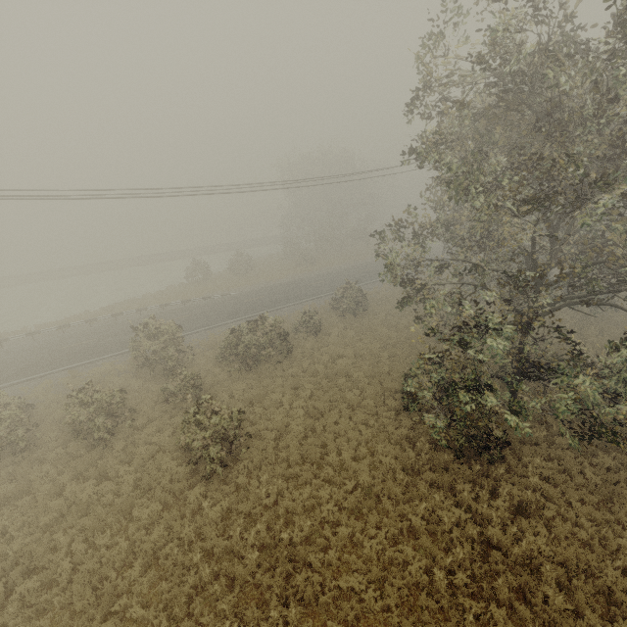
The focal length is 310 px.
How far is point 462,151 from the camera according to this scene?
10.4 meters

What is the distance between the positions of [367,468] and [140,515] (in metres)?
8.30

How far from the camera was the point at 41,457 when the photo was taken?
46.6ft

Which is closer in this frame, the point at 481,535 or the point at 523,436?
the point at 481,535

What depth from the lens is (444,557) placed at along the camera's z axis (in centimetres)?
903

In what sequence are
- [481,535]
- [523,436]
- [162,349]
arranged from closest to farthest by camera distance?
[481,535]
[523,436]
[162,349]

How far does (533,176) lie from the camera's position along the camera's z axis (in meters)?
8.72

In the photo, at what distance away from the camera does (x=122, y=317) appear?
98.5 ft

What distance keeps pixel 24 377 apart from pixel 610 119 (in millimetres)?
30410

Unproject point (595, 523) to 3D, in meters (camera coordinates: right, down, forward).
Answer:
(8.48, 6.33, 9.44)

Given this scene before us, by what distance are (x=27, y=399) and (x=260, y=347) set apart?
45.4 feet

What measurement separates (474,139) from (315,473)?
13.7 meters

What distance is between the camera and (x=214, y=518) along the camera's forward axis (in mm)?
10922

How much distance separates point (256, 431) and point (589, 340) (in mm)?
21241

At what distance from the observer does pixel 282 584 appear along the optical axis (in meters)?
9.00

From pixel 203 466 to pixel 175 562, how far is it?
133 inches

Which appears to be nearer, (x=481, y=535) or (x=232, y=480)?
(x=481, y=535)

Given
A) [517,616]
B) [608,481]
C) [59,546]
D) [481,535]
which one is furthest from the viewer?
[608,481]

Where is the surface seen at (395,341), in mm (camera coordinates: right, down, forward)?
(5492, 1874, 21047)

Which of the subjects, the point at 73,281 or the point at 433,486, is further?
the point at 73,281
